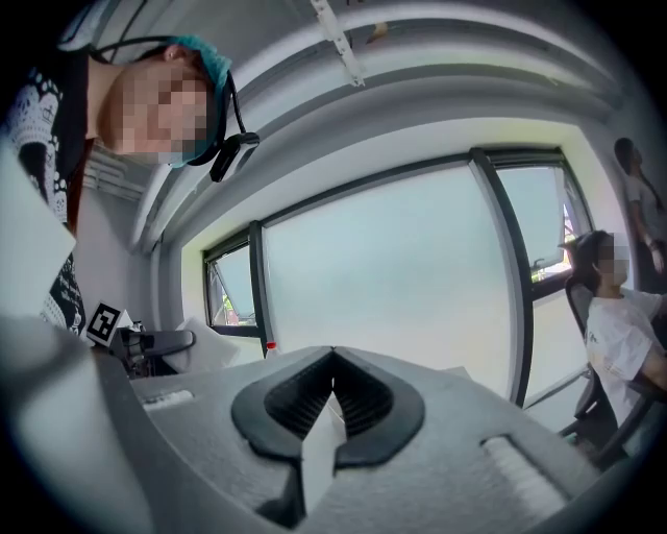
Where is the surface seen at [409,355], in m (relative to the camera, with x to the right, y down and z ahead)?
(0.419, 0.503, 0.797)

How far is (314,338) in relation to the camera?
3.326 ft

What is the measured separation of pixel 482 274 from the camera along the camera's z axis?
68.6 cm

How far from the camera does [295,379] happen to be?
0.071 m

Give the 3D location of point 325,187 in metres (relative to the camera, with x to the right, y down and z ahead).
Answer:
(-0.069, -0.520, 0.948)

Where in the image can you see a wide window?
(397,271)

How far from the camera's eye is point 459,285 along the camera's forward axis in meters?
0.732

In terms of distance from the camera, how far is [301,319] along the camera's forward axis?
3.467ft

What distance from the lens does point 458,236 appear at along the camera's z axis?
29.41 inches

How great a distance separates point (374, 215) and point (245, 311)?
4.486 feet

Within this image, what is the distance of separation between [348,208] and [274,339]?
3.595ft

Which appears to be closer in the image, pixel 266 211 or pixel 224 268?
pixel 266 211

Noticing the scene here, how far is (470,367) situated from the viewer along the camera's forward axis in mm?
656

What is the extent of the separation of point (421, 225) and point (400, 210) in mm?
154

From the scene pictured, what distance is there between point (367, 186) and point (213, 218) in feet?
3.798

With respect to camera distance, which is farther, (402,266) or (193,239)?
(193,239)

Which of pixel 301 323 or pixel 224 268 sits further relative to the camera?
pixel 224 268

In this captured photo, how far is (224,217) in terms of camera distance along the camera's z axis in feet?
3.290
